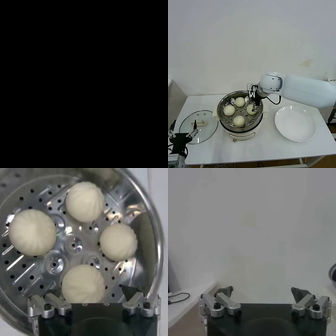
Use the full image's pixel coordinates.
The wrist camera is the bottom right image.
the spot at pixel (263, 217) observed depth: 67.1 cm
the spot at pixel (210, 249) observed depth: 74.4 cm
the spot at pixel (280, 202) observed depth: 64.5 cm
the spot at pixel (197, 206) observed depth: 72.4 cm
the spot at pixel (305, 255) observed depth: 65.9 cm
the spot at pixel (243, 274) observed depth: 73.1 cm
